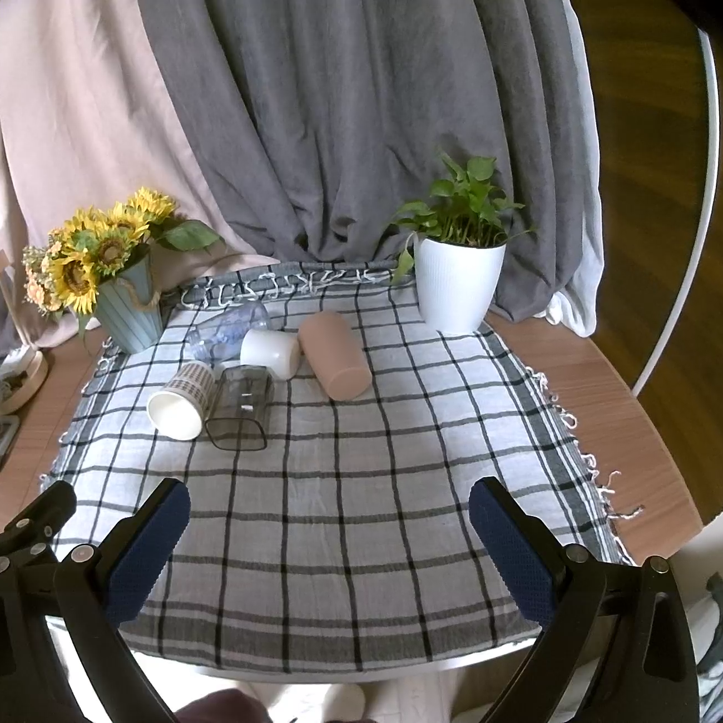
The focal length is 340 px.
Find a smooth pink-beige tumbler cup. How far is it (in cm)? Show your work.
Location: (334, 352)
Opposite edges: (314, 314), (357, 396)
Size in the image = √((357 − 314)² + (396 − 314)²) = 93 px
Physical size ≈ 12.6 cm
Depth = focal length × physical size / size in the image = 340 × 12.6 / 93 = 46.1 cm
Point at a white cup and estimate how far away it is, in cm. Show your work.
Location: (275, 350)
Opposite edges: (241, 347), (300, 360)
Size in the image = √((300 − 241)² + (360 − 347)²) = 60 px
Physical size ≈ 8.0 cm
Depth = focal length × physical size / size in the image = 340 × 8.0 / 60 = 45.3 cm
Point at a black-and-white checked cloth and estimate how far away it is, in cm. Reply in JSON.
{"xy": [328, 550], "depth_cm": 30.0}
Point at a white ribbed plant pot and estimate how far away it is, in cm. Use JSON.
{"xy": [455, 277], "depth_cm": 44.6}
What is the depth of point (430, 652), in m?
0.216
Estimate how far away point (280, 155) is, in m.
0.476
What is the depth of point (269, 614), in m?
0.255
